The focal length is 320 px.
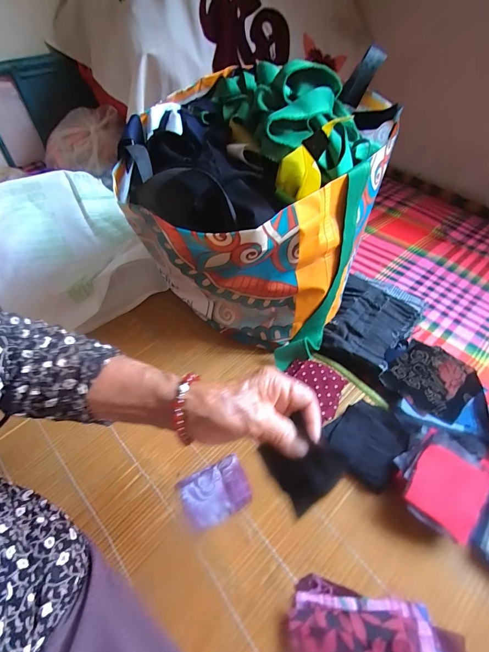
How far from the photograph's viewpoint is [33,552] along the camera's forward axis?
27.7 cm

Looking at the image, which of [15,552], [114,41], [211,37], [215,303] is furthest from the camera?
[114,41]

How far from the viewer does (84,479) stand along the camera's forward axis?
1.358ft

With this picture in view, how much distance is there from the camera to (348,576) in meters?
0.318

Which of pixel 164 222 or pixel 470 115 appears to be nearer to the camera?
pixel 164 222

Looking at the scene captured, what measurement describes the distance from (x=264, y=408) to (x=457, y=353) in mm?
398

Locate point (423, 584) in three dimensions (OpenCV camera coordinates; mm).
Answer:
(176, 253, 311)

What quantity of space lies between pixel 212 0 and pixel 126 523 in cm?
92.8

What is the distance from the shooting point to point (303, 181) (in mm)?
362

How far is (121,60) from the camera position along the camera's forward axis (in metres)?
0.834

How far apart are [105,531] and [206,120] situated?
543 mm

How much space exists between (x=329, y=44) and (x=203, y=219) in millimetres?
1104

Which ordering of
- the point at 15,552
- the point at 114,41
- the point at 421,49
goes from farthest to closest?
the point at 421,49
the point at 114,41
the point at 15,552

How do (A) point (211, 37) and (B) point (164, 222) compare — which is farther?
(A) point (211, 37)

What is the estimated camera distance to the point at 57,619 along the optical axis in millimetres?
255

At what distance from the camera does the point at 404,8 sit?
0.995 meters

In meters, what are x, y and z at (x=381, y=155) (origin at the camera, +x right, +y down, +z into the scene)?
(0.168, -0.209, 0.390)

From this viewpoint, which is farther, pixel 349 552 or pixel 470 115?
pixel 470 115

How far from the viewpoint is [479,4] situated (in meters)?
1.045

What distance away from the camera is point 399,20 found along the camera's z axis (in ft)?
3.368

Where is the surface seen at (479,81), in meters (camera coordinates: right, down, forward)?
(0.969, -1.007, 1.306)

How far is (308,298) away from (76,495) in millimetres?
393

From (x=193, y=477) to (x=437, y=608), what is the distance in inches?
10.78
